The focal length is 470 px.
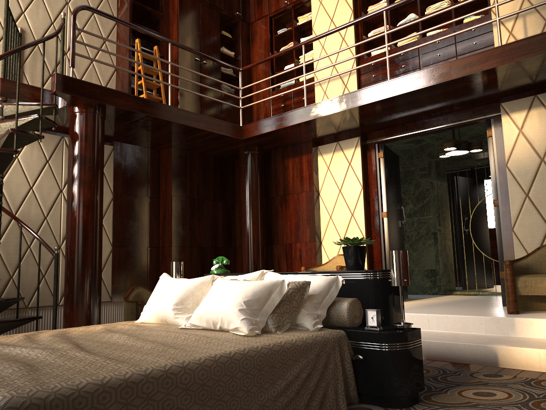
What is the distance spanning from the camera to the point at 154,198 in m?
5.80

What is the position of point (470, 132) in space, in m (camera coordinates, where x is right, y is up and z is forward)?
(2.47, 0.90, 5.92)

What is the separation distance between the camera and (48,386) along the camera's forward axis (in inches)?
52.0

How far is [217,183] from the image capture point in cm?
628

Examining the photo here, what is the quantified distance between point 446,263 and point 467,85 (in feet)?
10.1

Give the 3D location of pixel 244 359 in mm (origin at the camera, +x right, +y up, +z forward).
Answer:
(-110, -596, 1826)

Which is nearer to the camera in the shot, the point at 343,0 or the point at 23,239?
the point at 23,239

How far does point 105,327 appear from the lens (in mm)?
2599

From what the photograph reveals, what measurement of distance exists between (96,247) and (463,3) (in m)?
3.78

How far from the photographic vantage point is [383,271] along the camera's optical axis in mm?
2647

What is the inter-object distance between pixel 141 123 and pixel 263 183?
1.73 meters

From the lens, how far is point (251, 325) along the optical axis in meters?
2.21

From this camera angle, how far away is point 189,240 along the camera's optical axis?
229 inches

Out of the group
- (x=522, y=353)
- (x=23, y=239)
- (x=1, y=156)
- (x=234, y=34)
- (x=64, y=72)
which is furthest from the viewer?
(x=234, y=34)

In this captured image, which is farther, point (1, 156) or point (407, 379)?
point (1, 156)

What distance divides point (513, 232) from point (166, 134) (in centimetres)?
364

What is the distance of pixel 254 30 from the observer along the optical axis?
6737 millimetres

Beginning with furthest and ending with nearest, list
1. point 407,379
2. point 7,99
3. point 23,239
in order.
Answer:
point 23,239
point 7,99
point 407,379

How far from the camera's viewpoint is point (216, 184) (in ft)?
20.6

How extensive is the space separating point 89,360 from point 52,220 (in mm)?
3611

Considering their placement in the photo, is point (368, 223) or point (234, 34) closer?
point (368, 223)

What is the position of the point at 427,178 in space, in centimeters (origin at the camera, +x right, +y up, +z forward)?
(211, 37, 647)

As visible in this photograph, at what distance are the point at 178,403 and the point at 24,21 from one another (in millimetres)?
4723
